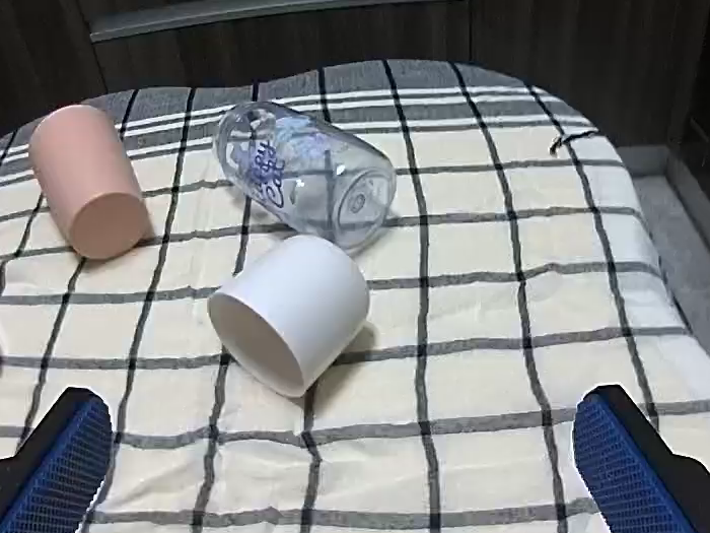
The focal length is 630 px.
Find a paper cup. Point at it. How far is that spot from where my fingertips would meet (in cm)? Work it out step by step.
Where the fingertips would meet: pixel (346, 395), depth: about 12.9 cm
Paper cup: pixel (295, 306), depth: about 29.5 cm
Forward = object depth - fingertip depth = 29.5 - 12.9 = 16.6 cm
Right of the fingertips: about -2.3 cm
Down from the fingertips: about 0.3 cm
Total distance = sqrt(forward^2 + right^2 + down^2) = sqrt(16.6^2 + (-2.3)^2 + 0.3^2) = 16.8 cm
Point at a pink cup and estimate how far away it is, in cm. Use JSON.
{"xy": [76, 154], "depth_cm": 40.7}
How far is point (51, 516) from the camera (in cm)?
8.4
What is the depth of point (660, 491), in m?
0.076
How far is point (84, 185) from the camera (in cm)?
39.0
